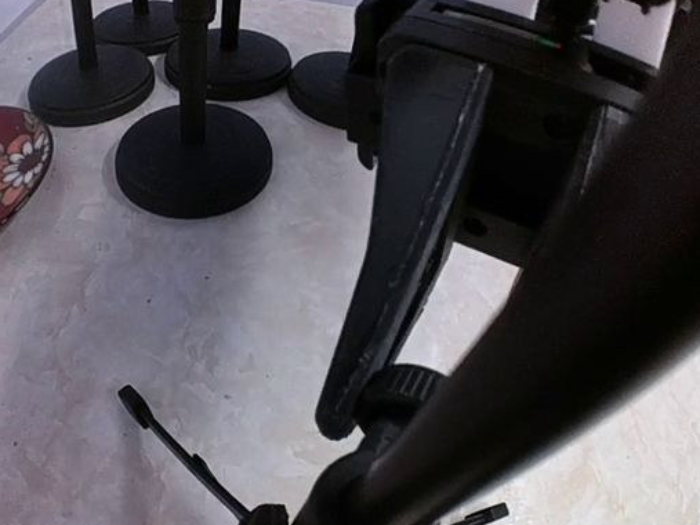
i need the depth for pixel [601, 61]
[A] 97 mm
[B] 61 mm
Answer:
A
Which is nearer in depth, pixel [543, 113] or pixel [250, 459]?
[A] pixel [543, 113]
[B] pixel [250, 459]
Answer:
A
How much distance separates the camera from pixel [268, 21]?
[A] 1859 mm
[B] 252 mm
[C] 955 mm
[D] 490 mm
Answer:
D
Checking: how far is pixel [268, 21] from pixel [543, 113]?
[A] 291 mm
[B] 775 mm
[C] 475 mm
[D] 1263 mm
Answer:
C
